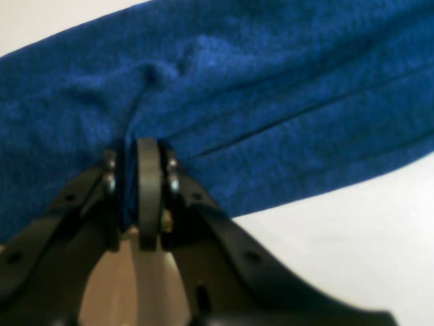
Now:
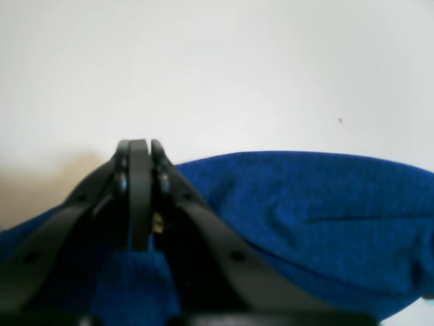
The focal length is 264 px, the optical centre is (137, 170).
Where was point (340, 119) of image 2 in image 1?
out of view
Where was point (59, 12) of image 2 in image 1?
out of view
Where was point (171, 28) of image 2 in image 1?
out of view
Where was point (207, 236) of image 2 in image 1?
on the gripper
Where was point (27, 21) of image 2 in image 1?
out of view
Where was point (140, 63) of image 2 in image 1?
out of view
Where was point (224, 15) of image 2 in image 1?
out of view
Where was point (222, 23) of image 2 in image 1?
out of view
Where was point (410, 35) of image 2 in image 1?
out of view
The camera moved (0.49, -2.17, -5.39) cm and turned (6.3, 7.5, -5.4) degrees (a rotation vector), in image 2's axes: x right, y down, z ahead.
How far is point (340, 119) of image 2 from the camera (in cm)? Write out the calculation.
Match in image 1: out of view, so can't triangulate
Depth ≈ 14.9 cm
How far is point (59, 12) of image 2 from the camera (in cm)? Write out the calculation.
Match in image 1: out of view, so can't triangulate
Depth ≈ 18.9 cm
